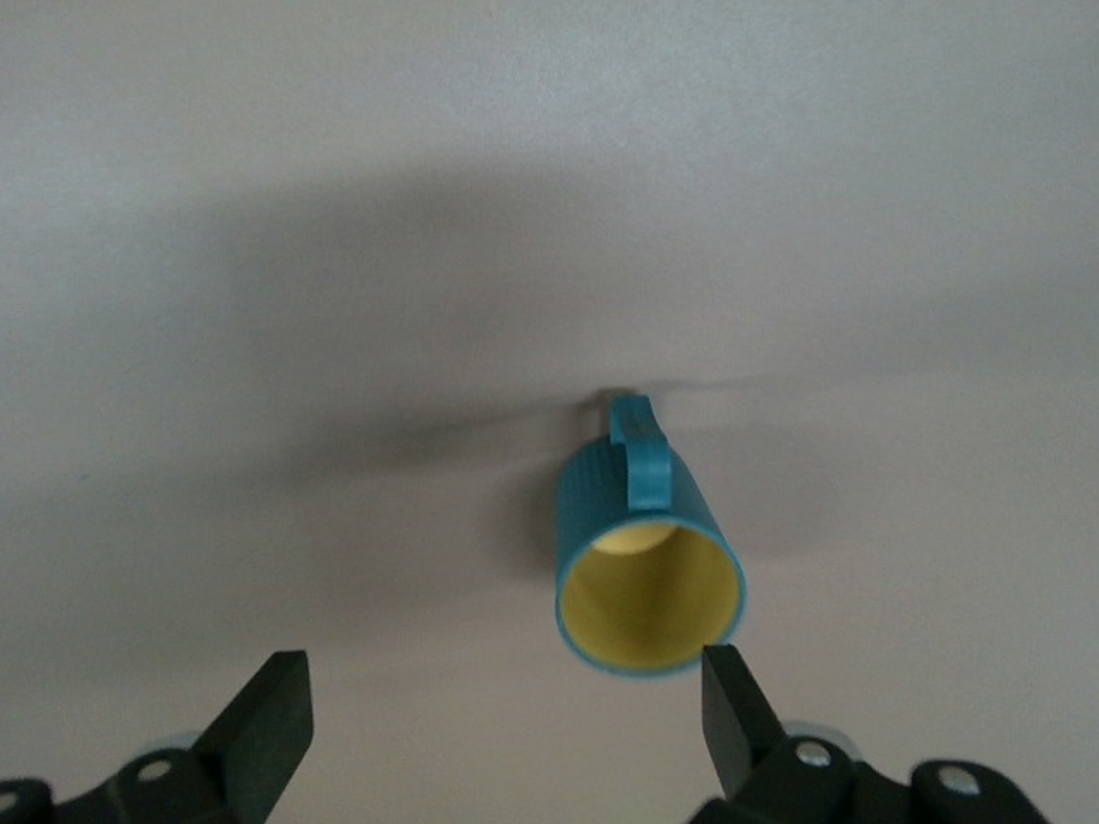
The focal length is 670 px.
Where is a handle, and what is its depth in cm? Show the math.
Pixel: (636, 430)
Opposite edges: (625, 457), (668, 446)
Size in pixels = sqrt((668 - 625)^2 + (457 - 446)^2) = 44 px
True size: about 1.8 cm
Distance = focal length * true size / size in pixels = 670 * 1.8 / 44 = 27.4 cm
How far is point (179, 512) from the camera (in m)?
0.366
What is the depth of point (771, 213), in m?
0.309
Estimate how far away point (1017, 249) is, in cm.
31.5
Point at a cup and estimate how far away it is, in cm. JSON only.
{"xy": [649, 575], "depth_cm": 35.1}
